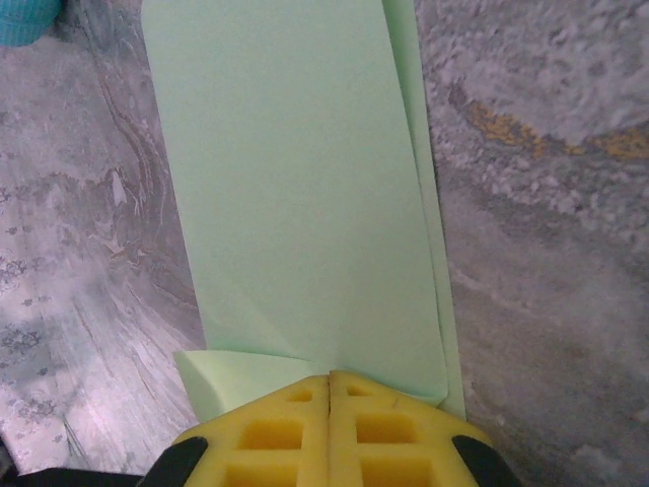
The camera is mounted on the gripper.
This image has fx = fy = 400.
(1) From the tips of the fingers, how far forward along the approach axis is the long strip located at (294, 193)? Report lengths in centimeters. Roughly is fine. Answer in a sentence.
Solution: Along the tool axis, the long strip located at (294, 193) sits beyond the tool tip by 2 centimeters.
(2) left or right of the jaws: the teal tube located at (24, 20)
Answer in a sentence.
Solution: Aligning the TCP with the teal tube located at (24, 20) requires a shift to the left.
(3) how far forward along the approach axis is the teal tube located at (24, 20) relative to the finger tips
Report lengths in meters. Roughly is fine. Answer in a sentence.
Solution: Projected onto the approach axis, the distance from the fingertips to the teal tube located at (24, 20) comes to 0.16 meters.
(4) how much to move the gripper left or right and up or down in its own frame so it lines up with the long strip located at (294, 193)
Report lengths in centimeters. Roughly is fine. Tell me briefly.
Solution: Shift 1 centimeter left and 4 centimeters up.
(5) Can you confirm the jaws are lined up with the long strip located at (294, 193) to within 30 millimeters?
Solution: No
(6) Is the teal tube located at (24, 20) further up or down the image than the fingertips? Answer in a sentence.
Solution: In the image, the teal tube located at (24, 20) appears further up.
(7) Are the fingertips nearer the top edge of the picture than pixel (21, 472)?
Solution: Yes.
